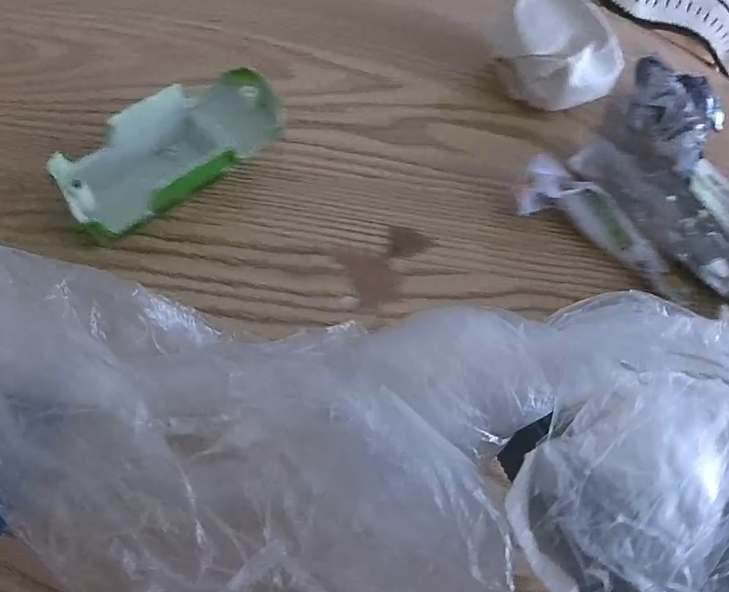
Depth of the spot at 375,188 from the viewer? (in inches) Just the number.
7.3
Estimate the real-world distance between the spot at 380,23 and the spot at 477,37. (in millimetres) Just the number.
64
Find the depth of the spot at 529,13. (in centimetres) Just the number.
19.7
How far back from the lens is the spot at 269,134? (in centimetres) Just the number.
15.4
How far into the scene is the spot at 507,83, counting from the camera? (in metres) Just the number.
0.234
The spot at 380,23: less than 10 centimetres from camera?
No
